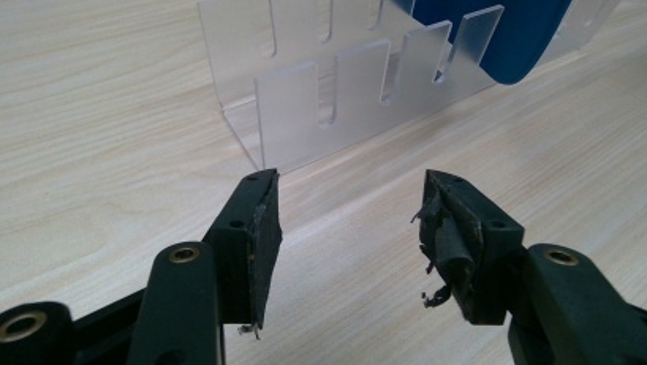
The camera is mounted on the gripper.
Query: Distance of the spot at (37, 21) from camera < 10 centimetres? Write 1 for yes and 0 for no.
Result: 0
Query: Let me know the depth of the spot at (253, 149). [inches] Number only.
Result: 7.9
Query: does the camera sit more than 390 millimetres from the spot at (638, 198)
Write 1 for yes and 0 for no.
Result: 0
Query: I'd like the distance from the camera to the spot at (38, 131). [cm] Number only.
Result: 20.0
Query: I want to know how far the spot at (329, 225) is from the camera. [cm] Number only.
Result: 17.5
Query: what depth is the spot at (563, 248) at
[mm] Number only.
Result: 69
